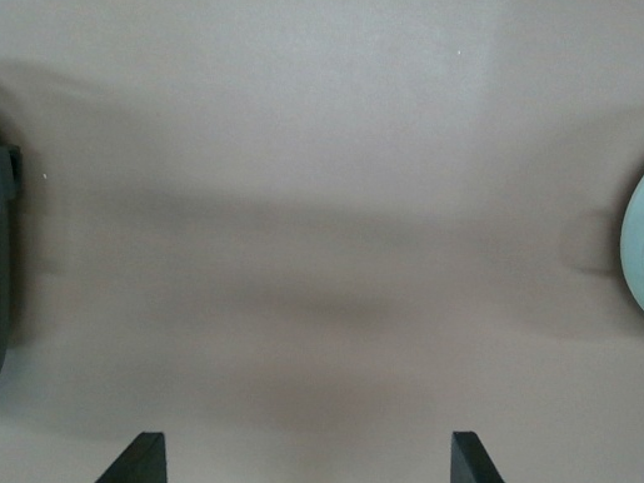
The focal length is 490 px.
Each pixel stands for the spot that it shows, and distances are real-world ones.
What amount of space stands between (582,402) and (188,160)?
53.3 cm

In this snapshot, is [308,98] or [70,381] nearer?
[308,98]

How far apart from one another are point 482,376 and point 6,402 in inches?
22.29

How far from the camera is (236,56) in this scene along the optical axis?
482 millimetres

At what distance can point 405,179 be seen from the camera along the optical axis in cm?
50.7

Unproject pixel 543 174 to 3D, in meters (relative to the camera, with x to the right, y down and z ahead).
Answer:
(0.233, -0.070, 0.502)

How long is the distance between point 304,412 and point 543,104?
0.432m

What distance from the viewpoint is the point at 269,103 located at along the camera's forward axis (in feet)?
1.613

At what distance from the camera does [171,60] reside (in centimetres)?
48.5

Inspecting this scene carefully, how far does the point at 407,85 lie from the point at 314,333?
0.930 ft

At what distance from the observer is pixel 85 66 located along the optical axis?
488mm

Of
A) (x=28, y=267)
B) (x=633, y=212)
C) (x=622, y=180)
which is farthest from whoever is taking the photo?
(x=28, y=267)

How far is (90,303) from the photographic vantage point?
54.8cm

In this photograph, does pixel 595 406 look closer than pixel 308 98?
No

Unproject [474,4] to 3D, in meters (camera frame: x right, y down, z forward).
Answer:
(0.147, -0.228, 0.466)

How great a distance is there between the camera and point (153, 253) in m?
0.532

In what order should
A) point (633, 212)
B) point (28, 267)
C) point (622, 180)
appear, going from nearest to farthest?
point (633, 212), point (622, 180), point (28, 267)

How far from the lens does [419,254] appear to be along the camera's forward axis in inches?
20.69

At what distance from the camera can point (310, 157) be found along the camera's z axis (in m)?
0.503

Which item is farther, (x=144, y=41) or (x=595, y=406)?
(x=595, y=406)

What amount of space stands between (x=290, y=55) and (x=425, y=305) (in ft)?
0.981

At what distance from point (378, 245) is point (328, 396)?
192 millimetres

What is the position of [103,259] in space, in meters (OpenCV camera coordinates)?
(-0.238, 0.020, 0.535)
